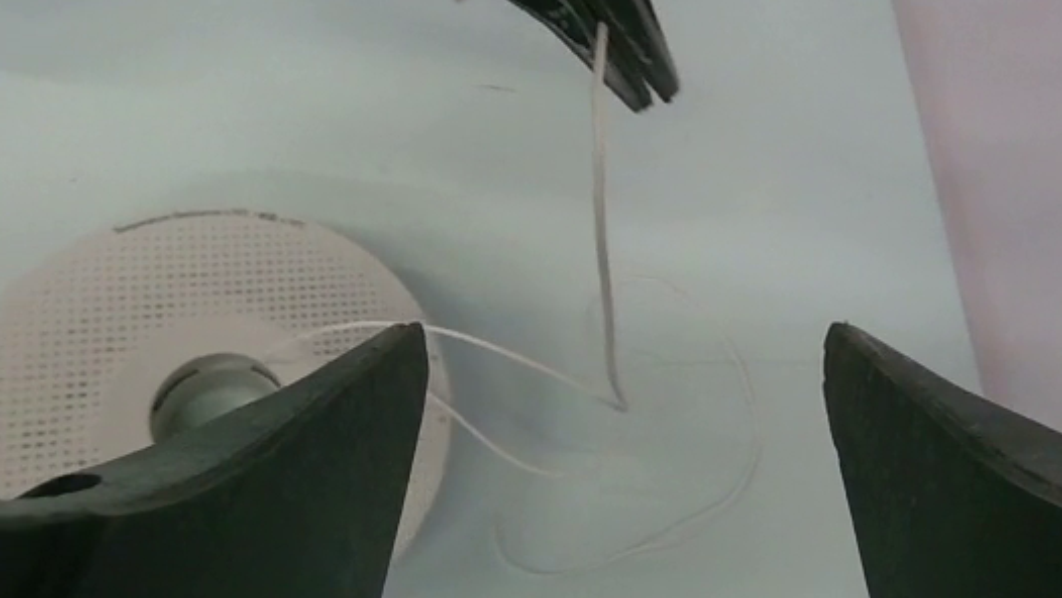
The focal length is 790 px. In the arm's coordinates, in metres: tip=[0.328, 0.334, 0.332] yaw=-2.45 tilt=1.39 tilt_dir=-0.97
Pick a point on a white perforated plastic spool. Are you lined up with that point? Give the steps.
White perforated plastic spool: at (79, 348)
Spot straight below the gripper: (373, 543)
Gap right in the image ≈ -0.140 m
Gap up in the image ≈ 0.064 m
Image right, in the arm's axes = (cos(yaw), sin(yaw)) = (cos(-2.45), sin(-2.45)) = (-0.770, -0.638)
Image up, in the arm's axes = (-sin(yaw), cos(yaw)) = (0.638, -0.770)
Move = gap right × image right + gap up × image up = -0.140 × (-0.770, -0.638) + 0.064 × (0.638, -0.770) = (0.149, 0.040) m
Target = tip + move = (0.328, 0.334) + (0.149, 0.040) = (0.477, 0.374) m
Distance to move = √(0.149² + 0.040²) = 0.154 m
Lined up (within 0.02 m)? 0.154 ≥ 0.02, so no
